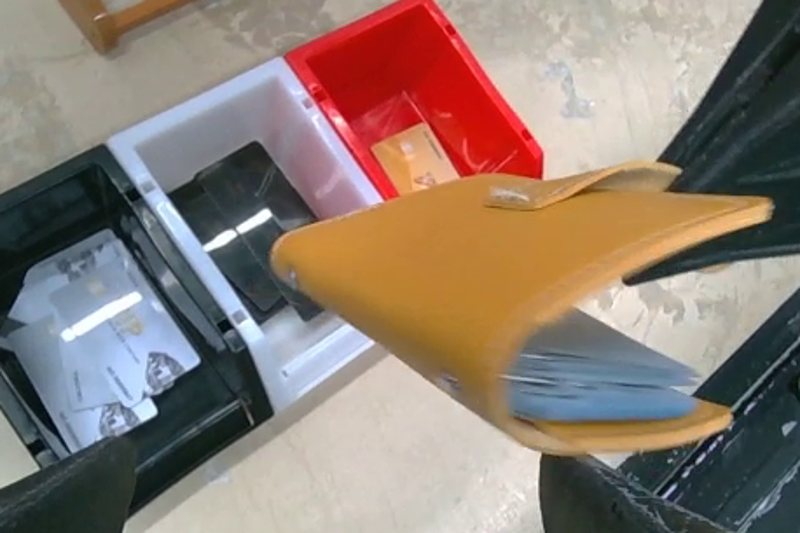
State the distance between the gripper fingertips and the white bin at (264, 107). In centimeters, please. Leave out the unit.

34.8

